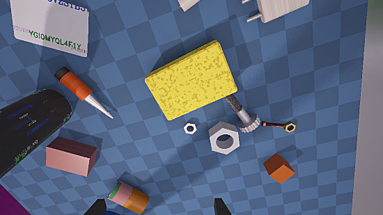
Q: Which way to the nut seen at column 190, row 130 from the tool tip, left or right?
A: right
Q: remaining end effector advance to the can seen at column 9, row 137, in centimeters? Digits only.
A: 7.4
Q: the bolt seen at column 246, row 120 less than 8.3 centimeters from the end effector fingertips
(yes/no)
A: No
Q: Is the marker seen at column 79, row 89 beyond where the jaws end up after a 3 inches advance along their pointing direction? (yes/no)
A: Yes
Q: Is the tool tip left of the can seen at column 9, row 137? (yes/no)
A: No
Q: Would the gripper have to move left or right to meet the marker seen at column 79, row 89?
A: left
